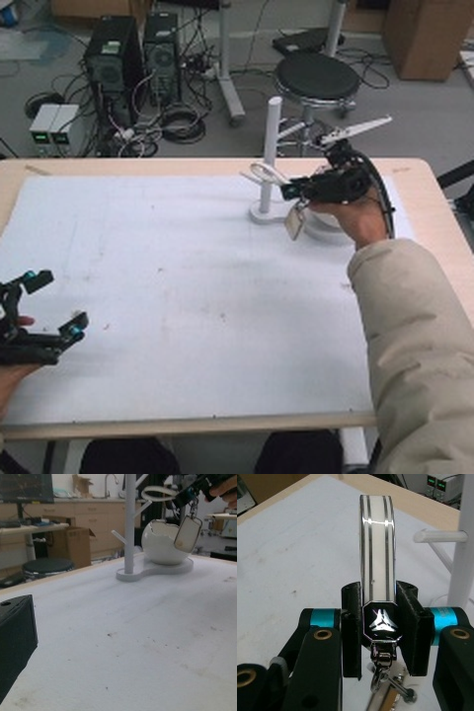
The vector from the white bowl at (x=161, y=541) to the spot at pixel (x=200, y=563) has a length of 17.0cm.
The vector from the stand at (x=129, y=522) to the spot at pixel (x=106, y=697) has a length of 35.1cm.
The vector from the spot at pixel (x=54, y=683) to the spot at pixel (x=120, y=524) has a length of 318.9cm.
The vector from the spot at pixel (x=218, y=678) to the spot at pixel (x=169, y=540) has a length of 35.4cm.
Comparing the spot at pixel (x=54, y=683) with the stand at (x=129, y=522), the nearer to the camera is the spot at pixel (x=54, y=683).
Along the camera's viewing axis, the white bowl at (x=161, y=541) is 51.1cm out.
